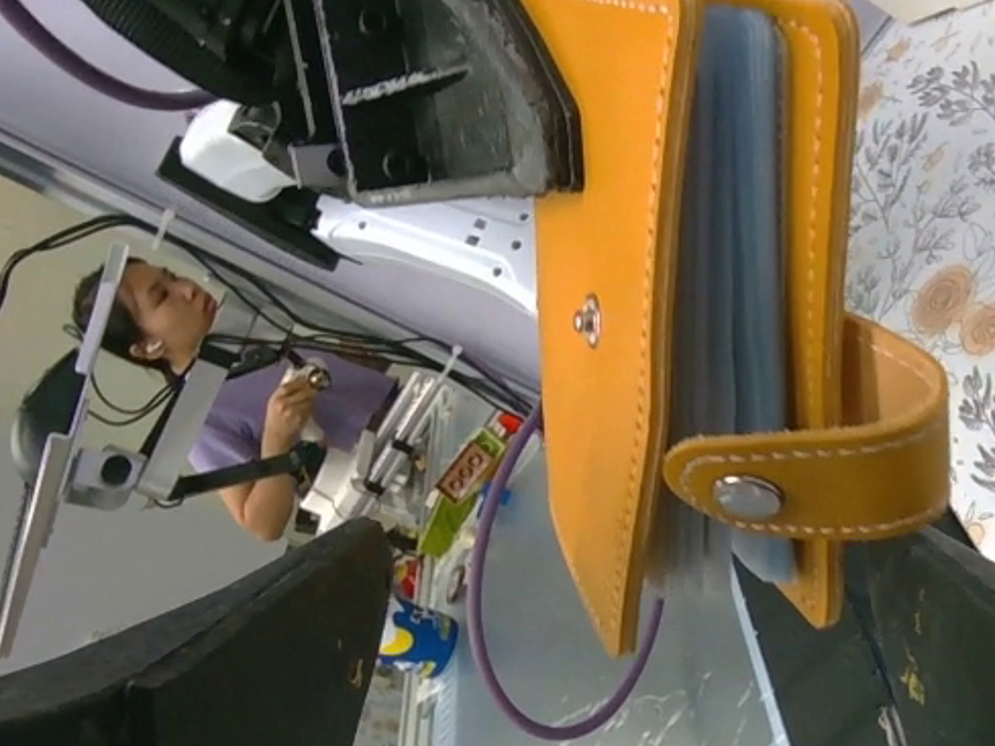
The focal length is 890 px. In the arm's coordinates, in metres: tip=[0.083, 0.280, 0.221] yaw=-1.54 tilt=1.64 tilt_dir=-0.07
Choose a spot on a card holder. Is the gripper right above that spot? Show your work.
Card holder: pixel (806, 471)
Going straight down, the gripper lands at: (627, 534)
Error right in the image ≈ 0.041 m
Error up in the image ≈ -0.019 m, after correcting for the viewing angle (in raw pixels, the point is above the landing spot)
Image right, in the arm's axes = (cos(yaw), sin(yaw)) = (cos(-1.54), sin(-1.54)) = (0.031, -1.000)
Image up, in the arm's axes = (-sin(yaw), cos(yaw)) = (1.000, 0.031)
Move = error right · image right + error up · image up = 0.041 · (0.031, -1.000) + (-0.019) · (1.000, 0.031) = (-0.018, -0.042) m
Goal = tip + move = (0.083, 0.280) + (-0.018, -0.042) = (0.065, 0.238) m
Distance to move = √((-0.018)² + (-0.042)²) = 0.046 m
Lined up (within 0.02 m)? 0.046 ≥ 0.02, so no
